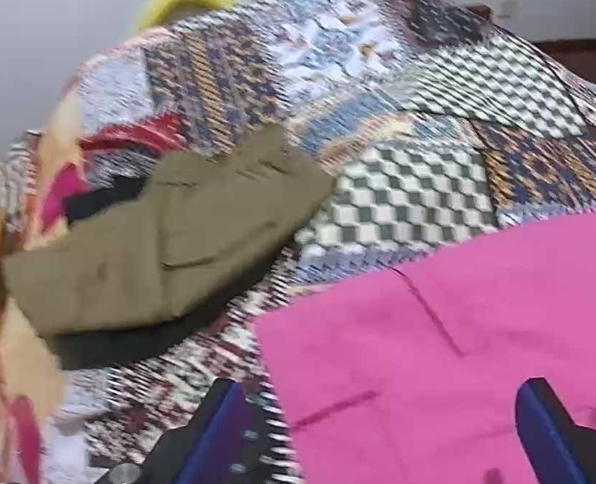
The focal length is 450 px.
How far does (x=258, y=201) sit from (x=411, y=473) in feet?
0.99

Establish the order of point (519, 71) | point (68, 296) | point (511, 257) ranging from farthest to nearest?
point (519, 71) > point (68, 296) > point (511, 257)

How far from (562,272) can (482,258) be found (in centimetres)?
6.3

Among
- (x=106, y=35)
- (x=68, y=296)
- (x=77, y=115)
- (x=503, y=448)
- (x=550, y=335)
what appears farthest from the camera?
(x=106, y=35)

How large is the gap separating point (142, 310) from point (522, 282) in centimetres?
31.7

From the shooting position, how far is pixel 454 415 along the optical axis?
19.6 cm

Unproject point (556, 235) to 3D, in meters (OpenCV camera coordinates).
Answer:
(0.207, -0.008, 0.315)

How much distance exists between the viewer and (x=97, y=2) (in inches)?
46.14

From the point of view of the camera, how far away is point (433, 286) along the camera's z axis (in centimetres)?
28.0

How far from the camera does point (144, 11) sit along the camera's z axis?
1251 millimetres

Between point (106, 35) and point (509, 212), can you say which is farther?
point (106, 35)

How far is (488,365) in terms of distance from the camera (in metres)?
0.22

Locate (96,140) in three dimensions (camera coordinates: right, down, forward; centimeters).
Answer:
(-28.8, -14.3, 57.2)

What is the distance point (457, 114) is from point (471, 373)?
1.020ft

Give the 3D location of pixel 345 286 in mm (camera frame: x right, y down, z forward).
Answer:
(31, 29, 289)

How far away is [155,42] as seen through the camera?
0.67 meters

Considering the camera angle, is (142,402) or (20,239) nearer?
(142,402)

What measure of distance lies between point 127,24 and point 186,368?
1.31 m

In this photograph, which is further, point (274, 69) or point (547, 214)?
point (274, 69)

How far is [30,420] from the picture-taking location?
320 millimetres

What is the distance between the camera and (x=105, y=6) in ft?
3.91

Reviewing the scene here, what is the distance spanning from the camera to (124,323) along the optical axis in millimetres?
378
